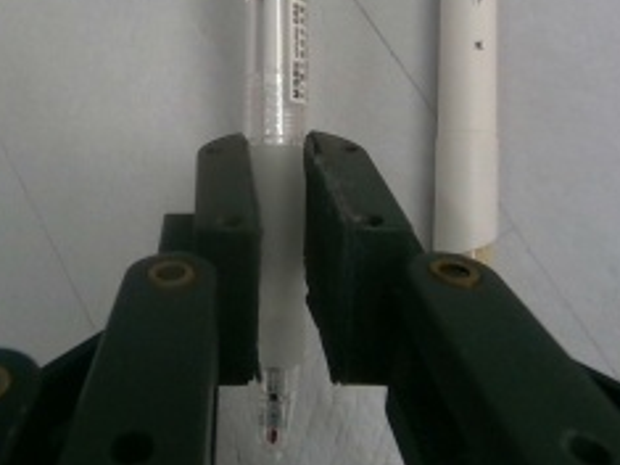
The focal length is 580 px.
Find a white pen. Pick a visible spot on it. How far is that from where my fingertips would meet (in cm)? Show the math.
Where the fingertips would meet: at (271, 183), depth: about 11.2 cm
White pen: at (468, 33), depth: about 12.8 cm
Ahead = object depth - fingertip depth = 12.8 - 11.2 = 1.6 cm
Right of the fingertips: about 4.5 cm
Down from the fingertips: about -3.3 cm
Total distance = sqrt(ahead^2 + right^2 + down^2) = sqrt(1.6^2 + 4.5^2 + (-3.3)^2) = 5.8 cm
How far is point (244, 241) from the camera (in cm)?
7.3
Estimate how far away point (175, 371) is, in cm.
5.4
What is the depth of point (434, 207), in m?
0.13
